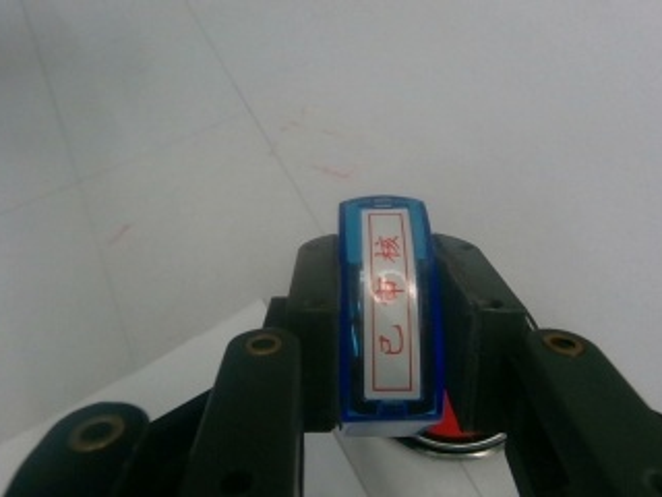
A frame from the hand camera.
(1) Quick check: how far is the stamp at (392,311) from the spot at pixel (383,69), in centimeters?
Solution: 19.6
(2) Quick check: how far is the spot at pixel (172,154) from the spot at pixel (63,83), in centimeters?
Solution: 9.0
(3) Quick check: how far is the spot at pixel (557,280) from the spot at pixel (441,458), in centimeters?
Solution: 8.5
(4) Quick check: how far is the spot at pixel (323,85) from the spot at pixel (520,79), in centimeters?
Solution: 10.5
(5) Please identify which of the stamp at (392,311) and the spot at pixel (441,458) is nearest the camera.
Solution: stamp at (392,311)
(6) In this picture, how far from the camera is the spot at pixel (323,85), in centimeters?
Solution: 24.3
